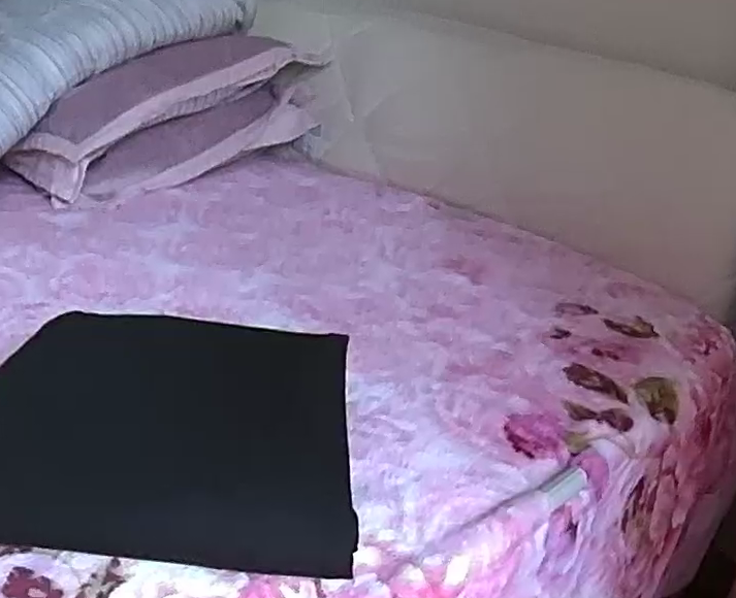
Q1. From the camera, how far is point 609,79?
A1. 39.0 inches

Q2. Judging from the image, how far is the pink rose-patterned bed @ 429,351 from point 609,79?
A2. 21.6 inches

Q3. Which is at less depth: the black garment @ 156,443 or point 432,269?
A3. the black garment @ 156,443

